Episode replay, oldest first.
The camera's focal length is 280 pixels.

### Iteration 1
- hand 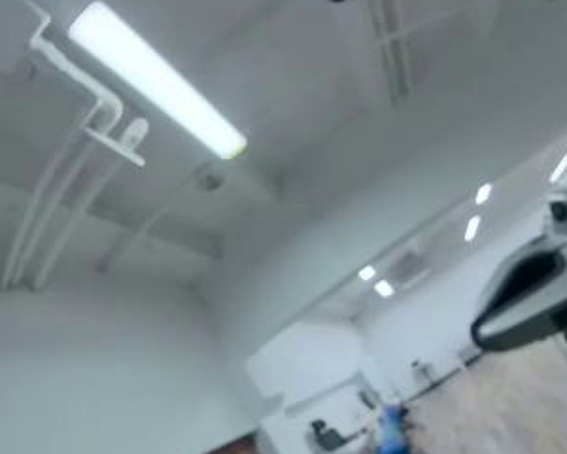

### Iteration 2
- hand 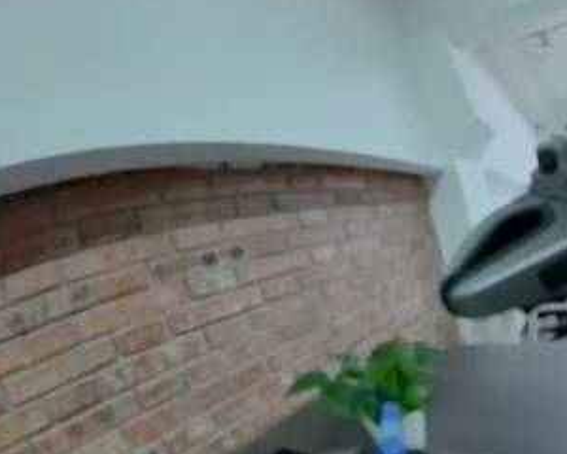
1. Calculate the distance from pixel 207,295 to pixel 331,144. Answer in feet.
1.7 ft.
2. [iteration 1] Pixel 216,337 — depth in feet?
9.4 ft.
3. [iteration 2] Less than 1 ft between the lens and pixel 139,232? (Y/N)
N.
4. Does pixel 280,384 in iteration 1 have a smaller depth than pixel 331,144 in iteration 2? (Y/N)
N.
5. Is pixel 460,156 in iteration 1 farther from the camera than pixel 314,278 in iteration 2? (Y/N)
Y.
